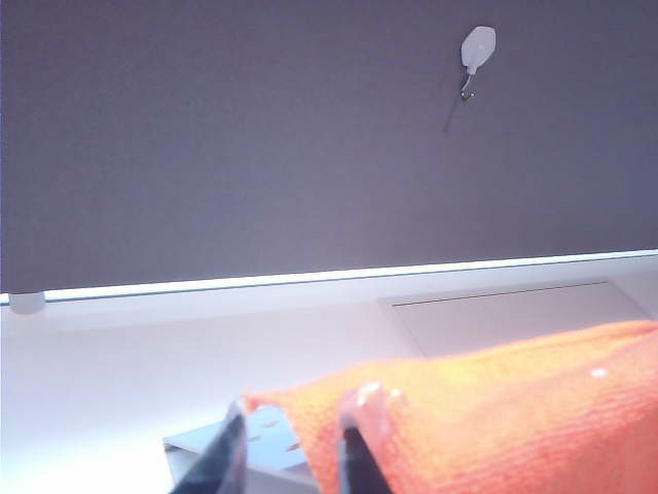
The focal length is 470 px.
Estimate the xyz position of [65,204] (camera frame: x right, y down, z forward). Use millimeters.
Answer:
(-184, -30, 317)

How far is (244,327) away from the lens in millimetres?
410

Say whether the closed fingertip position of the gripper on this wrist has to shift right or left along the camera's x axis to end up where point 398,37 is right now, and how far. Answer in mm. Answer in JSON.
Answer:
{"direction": "right", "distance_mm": 52}

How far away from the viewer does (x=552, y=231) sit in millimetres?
581

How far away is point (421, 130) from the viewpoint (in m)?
0.40

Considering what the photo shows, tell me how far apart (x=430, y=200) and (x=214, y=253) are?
0.21 m

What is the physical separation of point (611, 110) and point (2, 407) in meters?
0.57

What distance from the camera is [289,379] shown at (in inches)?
14.92

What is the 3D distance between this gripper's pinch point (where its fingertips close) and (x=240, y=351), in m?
0.31

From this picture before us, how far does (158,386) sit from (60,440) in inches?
2.70

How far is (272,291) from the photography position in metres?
0.46

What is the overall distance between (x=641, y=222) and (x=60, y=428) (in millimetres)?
719

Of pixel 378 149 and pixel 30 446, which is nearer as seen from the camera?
pixel 30 446

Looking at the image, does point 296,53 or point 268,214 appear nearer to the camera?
point 296,53

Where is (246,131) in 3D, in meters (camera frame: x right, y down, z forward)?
(-0.065, -0.083, 0.333)

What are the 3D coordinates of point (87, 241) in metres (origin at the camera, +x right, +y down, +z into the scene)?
(-0.182, -0.005, 0.343)

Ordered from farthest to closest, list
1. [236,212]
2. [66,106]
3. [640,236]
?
[640,236], [236,212], [66,106]

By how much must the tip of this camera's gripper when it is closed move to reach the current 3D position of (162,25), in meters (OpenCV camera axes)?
(-0.091, -0.166, 0.175)

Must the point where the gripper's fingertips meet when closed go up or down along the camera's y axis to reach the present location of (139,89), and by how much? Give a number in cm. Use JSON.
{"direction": "up", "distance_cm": 13.5}

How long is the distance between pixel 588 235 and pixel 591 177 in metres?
0.12

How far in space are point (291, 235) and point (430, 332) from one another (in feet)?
0.57

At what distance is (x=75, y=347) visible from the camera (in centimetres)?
34.9

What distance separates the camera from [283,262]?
17.23 inches

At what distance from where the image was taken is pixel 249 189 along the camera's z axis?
0.37 metres

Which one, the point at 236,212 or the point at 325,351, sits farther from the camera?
the point at 325,351

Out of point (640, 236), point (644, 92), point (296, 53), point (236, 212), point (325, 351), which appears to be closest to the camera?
point (296, 53)

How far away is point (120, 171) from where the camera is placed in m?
0.32
